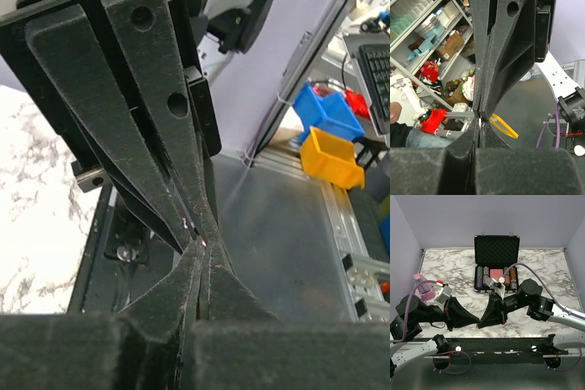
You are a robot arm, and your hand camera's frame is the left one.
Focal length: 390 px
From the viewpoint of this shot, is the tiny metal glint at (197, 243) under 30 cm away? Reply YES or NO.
YES
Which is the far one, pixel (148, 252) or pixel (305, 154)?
Pixel (305, 154)
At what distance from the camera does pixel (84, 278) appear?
58.2 cm
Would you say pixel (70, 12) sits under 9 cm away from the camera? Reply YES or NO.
NO
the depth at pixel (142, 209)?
19.0 cm
